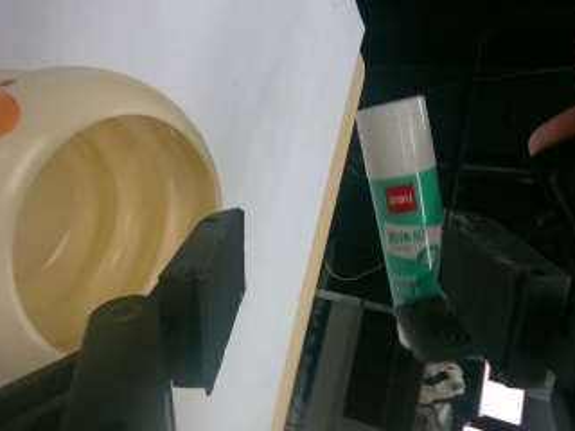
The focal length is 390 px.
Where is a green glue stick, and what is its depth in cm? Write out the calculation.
Location: (392, 123)
Opposite edges: (388, 102), (428, 299)
Span in pixels = sqrt((428 - 388)**2 + (299 - 102)**2) = 201 px
Actual span ~ 7.3 cm
Depth = focal length * actual span / span in pixels = 390 * 7.3 / 201 = 14.2 cm
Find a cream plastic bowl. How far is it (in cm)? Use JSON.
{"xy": [72, 191], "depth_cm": 19.6}
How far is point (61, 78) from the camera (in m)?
0.11
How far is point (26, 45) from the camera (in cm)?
17.8
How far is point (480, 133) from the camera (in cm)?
154.3
